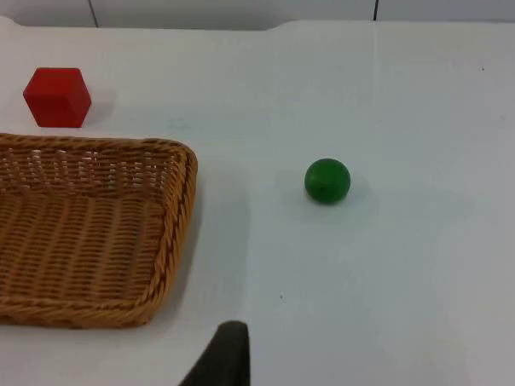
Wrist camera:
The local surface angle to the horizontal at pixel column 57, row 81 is 1 degree.
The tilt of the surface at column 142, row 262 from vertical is 87 degrees.
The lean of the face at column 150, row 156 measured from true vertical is 22 degrees.
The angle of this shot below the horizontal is 47 degrees.
